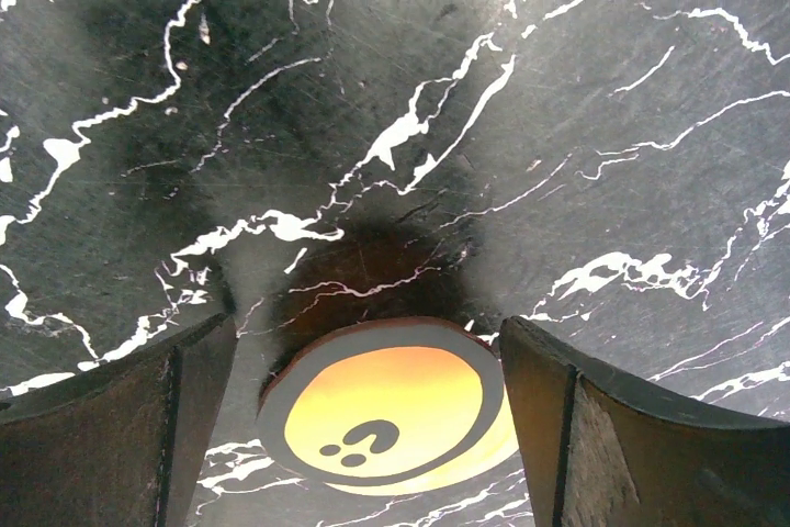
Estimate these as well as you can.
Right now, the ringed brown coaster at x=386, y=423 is 46 millimetres from the gripper tips.
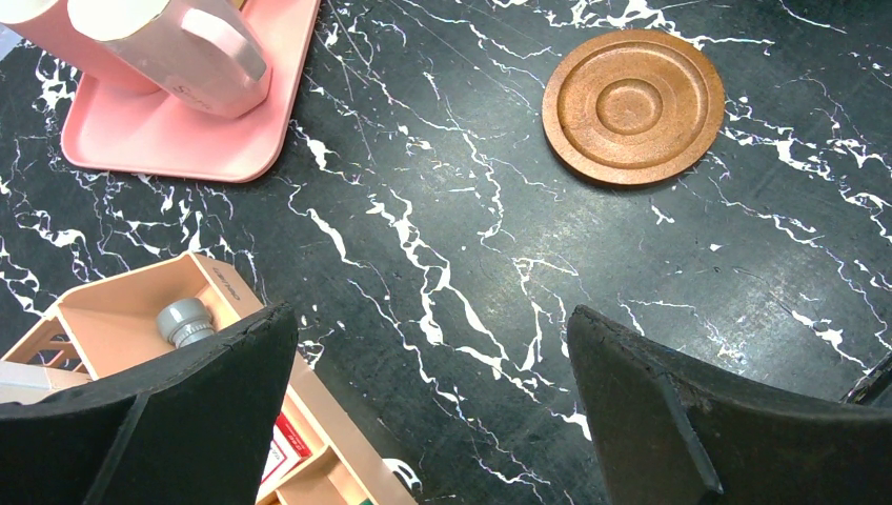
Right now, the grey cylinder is 233 millimetres from the gripper tips.
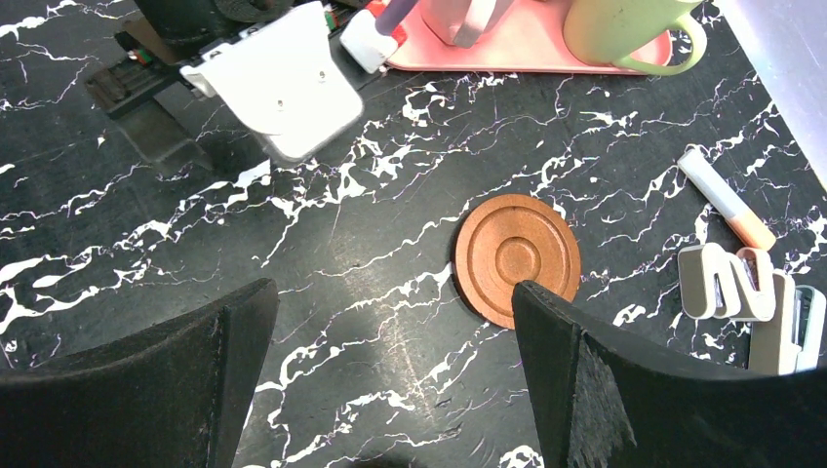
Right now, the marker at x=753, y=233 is 405 millimetres from the gripper tips.
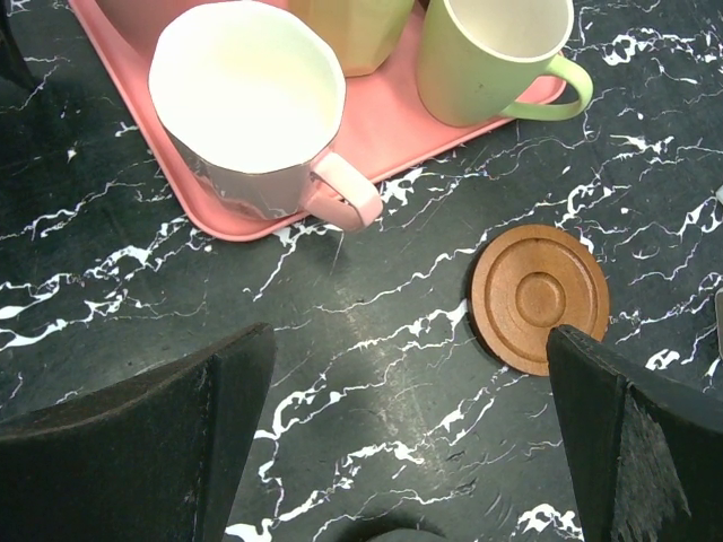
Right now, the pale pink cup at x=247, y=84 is 153 millimetres from the gripper tips.
